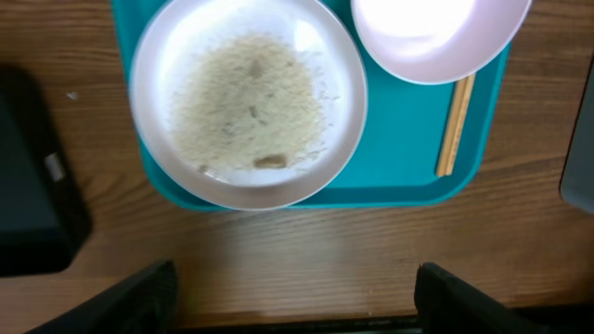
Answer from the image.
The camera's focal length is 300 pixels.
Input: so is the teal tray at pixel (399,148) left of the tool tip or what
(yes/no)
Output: no
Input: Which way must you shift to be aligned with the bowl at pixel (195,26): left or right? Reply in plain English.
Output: The lateral correction needed for the bowl at pixel (195,26) is to the left.
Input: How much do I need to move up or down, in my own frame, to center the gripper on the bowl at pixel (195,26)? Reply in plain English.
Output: In the gripper's frame, the bowl at pixel (195,26)'s up/down displacement from the approach line is 6.9 cm up.
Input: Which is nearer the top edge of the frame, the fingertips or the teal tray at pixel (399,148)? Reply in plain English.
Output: The teal tray at pixel (399,148) is nearer the top of the frame than the fingertips.
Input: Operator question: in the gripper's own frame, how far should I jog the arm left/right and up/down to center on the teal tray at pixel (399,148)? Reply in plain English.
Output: Aligning the claw with the teal tray at pixel (399,148) in the end effector's frame takes 9.6 cm right and 3.6 cm down.
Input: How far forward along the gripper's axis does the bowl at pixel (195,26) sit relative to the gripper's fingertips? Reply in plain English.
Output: The remaining forward travel before the fingers are even with the bowl at pixel (195,26) is 17.9 cm.
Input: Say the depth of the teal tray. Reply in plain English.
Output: The distance between the camera and the teal tray comes out to 28.2 cm.
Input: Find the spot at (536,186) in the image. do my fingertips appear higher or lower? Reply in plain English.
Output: In the image, the fingertips appear lower than the spot at (536,186).
